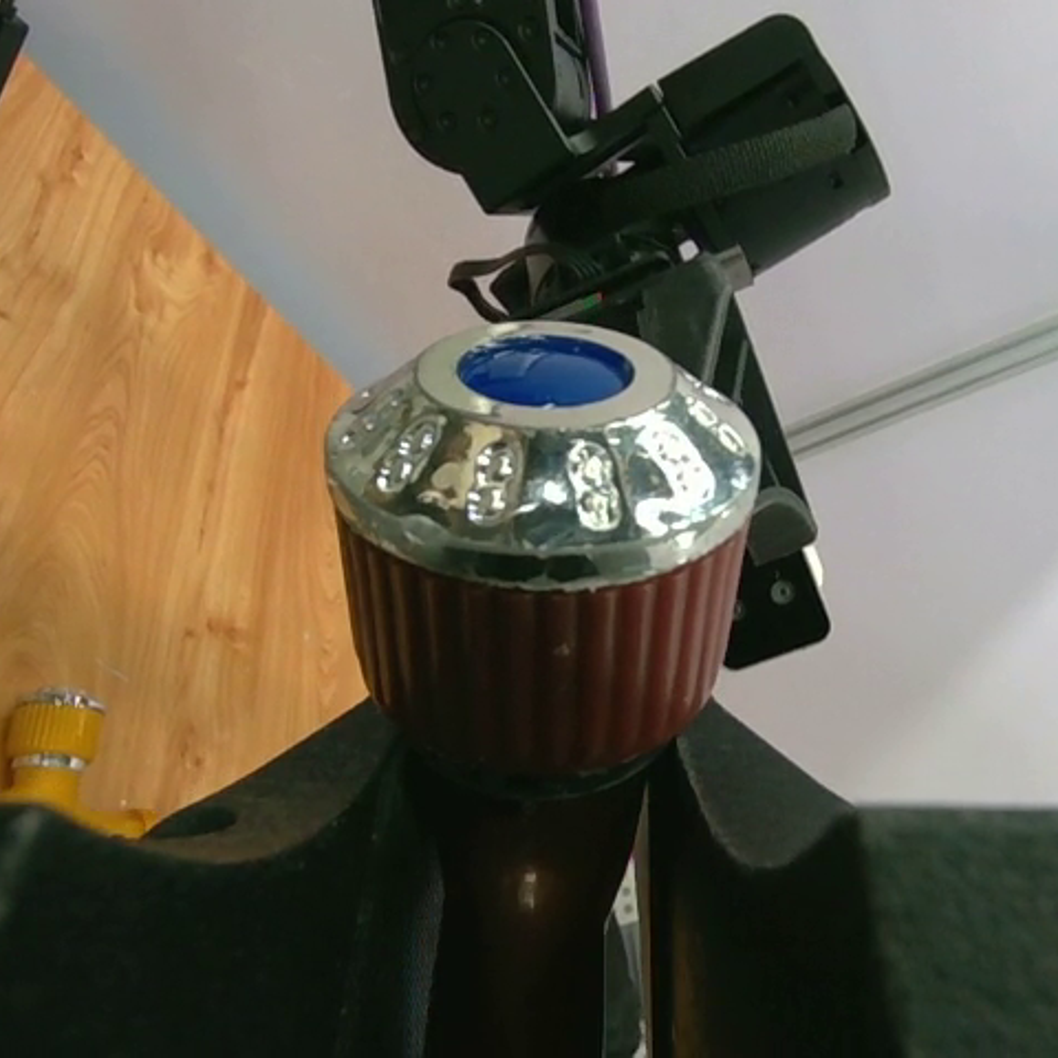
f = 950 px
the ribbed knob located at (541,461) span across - 3.3 cm.
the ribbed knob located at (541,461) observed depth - 7.2 cm.
